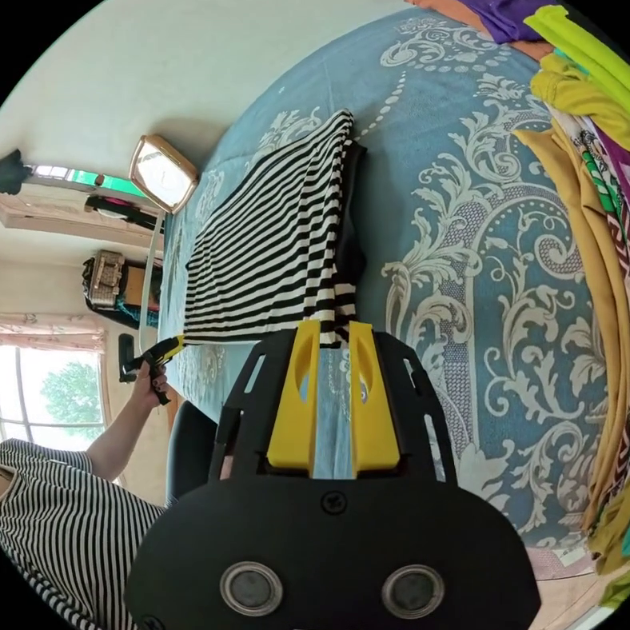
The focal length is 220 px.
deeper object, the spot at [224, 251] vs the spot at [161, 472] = spot at [161, 472]
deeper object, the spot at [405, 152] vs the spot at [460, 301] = spot at [405, 152]
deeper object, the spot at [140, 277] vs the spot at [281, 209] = spot at [140, 277]
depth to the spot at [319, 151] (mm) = 341
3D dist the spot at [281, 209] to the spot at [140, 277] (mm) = 3202
